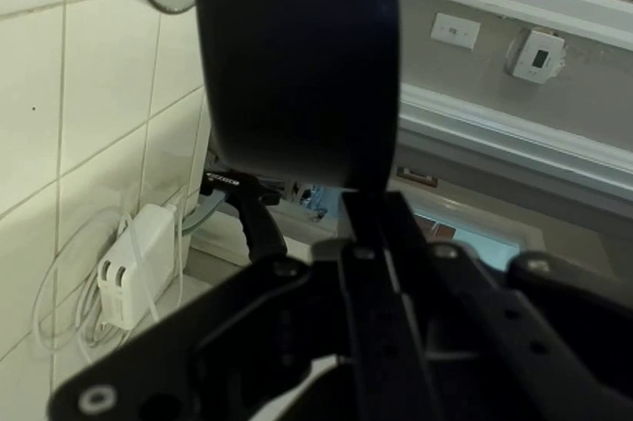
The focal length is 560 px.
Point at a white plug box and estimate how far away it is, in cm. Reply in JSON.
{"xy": [453, 30], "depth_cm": 145.0}
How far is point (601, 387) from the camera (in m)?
0.077
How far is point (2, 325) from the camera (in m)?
0.365
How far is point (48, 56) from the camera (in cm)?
31.8
